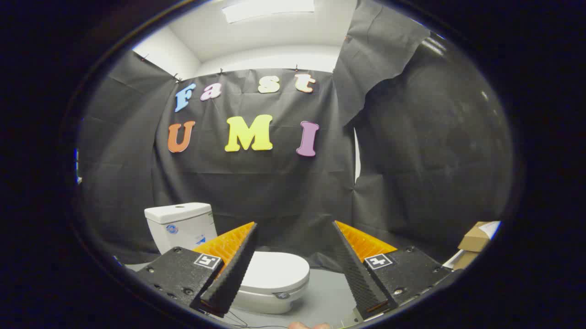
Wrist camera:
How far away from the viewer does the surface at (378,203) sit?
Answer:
That's 72 cm.
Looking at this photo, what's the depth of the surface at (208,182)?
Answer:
Looks like 109 cm.
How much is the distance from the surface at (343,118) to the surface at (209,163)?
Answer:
The distance is about 119 cm.
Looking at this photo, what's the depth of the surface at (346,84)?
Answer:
I'd say 97 cm.
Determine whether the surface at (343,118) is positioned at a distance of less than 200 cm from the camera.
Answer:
yes
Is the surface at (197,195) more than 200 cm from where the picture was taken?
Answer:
no
